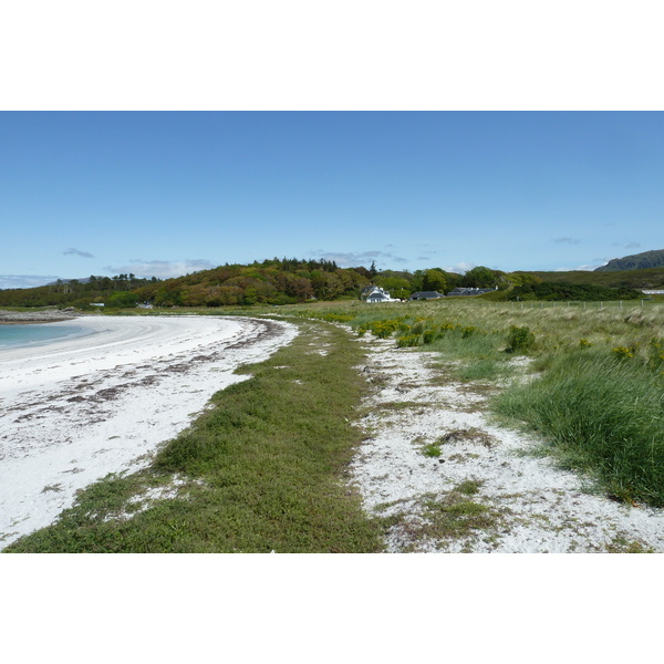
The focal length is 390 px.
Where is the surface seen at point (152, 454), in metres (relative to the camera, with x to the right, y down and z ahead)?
(-2.56, 1.74, 5.48)

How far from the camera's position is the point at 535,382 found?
280 inches

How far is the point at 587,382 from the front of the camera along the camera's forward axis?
5680mm

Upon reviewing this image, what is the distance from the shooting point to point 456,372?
31.6 ft

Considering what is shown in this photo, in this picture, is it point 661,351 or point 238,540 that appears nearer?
point 238,540

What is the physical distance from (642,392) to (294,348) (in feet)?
41.7

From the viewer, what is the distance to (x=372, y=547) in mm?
3322

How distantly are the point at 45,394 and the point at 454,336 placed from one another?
12806 mm

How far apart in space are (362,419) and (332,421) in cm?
54

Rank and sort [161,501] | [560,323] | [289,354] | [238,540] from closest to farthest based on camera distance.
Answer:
1. [238,540]
2. [161,501]
3. [289,354]
4. [560,323]

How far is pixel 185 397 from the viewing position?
28.8 feet

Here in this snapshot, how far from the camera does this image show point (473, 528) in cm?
338

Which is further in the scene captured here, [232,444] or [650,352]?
[650,352]

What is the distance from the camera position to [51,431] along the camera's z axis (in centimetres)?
680

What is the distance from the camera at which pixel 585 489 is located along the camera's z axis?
151 inches

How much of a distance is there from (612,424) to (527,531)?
7.47 feet

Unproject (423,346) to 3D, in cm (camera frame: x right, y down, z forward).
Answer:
(336, 55, 1418)

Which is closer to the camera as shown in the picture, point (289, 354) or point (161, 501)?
point (161, 501)

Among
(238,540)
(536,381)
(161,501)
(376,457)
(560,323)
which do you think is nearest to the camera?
(238,540)

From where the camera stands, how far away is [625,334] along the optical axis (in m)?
13.3

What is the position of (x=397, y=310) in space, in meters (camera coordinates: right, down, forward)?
(6.13, -2.01, 35.94)

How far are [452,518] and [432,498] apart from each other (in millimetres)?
432

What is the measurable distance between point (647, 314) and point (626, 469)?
713 inches
